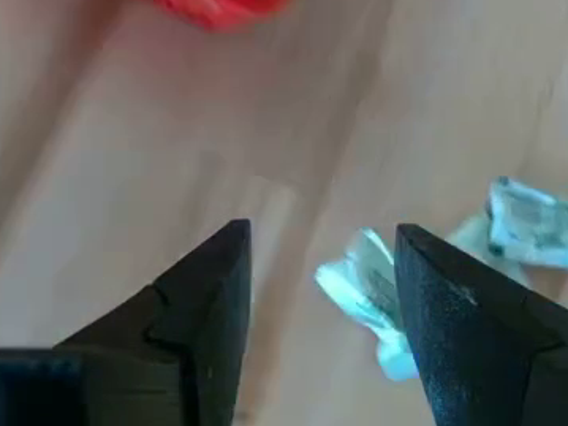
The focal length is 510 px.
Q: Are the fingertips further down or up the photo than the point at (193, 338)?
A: Up.
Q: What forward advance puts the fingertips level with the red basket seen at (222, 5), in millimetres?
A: Approximately 63 millimetres.
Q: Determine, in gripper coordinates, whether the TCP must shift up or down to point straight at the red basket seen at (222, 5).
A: Up.
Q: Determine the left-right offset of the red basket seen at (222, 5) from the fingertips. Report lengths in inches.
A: 1.1 inches left.
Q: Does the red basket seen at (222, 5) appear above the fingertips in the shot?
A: Yes.
